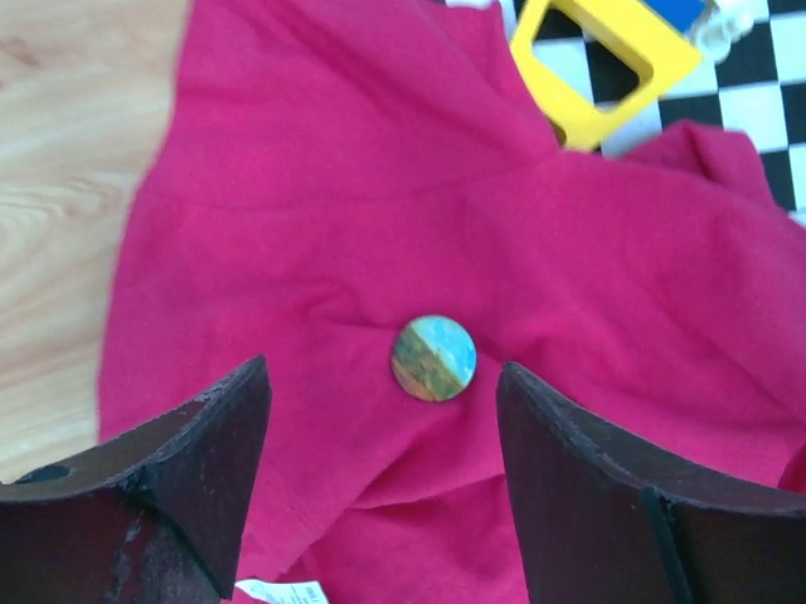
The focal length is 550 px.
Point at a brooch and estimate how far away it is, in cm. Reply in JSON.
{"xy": [435, 357], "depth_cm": 27.6}
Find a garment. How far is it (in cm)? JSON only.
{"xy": [625, 290], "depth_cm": 27.8}
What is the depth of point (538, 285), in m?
0.270
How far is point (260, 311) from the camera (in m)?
0.281
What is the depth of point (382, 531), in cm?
27.6
